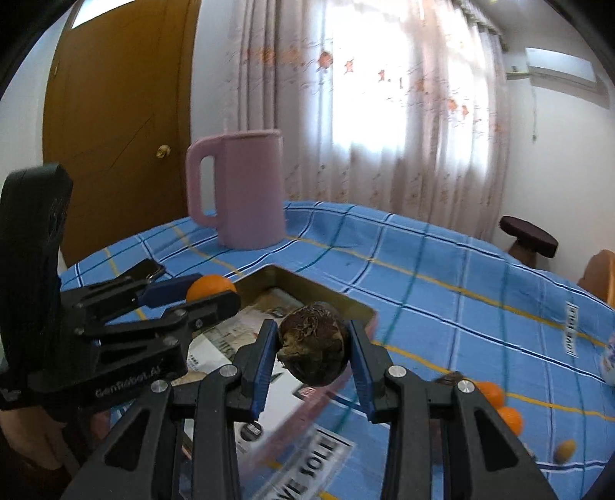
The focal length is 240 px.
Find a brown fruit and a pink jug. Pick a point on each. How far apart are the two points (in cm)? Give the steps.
Brown fruit: at (314, 337), depth ≈ 10.0 cm
Pink jug: at (248, 184), depth ≈ 37.6 cm
Gap in the image plane ≈ 19.8 cm
Depth gap = 37.6 − 10.0 = 27.6 cm
Total distance = √(gap in the image plane² + depth gap²) = √(19.8² + 27.6²) = 34.0 cm
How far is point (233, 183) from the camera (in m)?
0.371
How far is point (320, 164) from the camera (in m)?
1.015
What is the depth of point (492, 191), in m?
1.641
